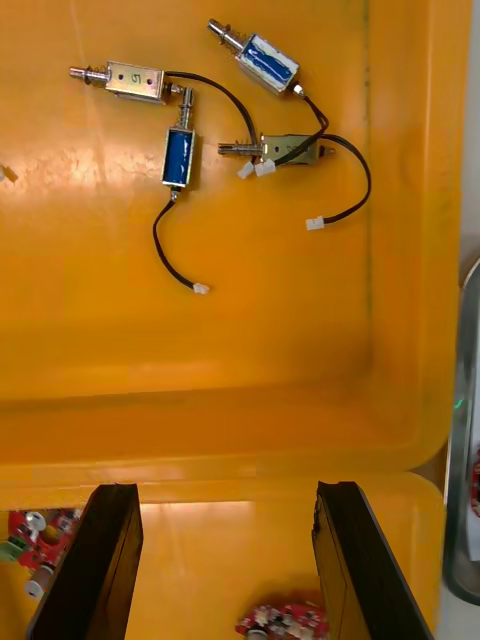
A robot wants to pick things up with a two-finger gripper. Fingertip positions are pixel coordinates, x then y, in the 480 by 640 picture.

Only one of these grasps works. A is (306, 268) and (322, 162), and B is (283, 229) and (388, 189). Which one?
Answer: A

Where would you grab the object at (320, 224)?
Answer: [[300, 182], [340, 249]]

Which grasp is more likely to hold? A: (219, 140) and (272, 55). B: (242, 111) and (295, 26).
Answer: B

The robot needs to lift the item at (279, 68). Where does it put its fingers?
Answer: [[224, 76], [328, 157]]

